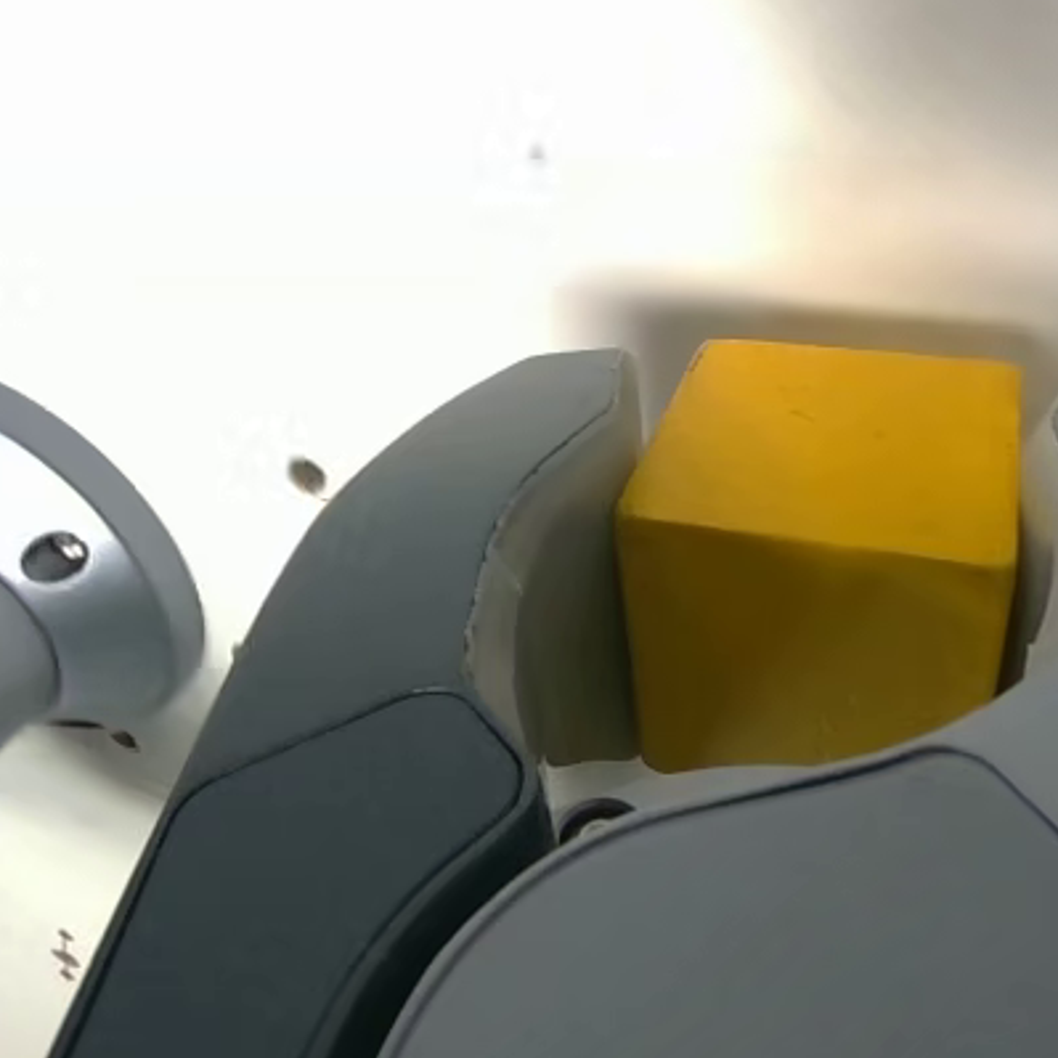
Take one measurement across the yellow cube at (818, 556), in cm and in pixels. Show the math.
Physical span: about 3.9 cm
Opposite edges: (619, 556), (1016, 556)
Span in pixels = 1016 - 619 = 397 px
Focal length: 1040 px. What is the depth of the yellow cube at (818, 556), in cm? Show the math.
Distance = focal length * physical span / span in pixels = 1040 * 3.9 / 397 = 10.2 cm
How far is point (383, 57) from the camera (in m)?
0.153
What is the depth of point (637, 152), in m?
0.150
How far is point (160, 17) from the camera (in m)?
0.161
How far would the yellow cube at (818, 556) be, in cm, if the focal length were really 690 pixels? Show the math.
Distance = focal length * physical span / span in pixels = 690 * 3.9 / 397 = 6.8 cm
